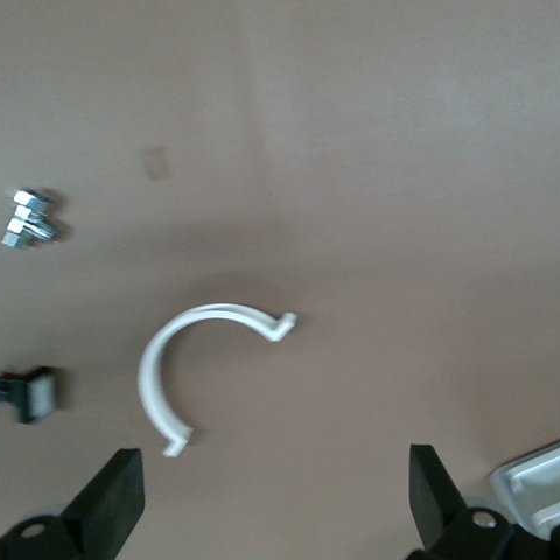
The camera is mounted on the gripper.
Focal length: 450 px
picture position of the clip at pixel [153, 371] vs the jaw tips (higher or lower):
Higher.
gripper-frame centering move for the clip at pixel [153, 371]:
14.6 centimetres left; 5.1 centimetres down.
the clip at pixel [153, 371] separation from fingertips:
32.8 centimetres.
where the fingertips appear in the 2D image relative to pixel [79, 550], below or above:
Above.
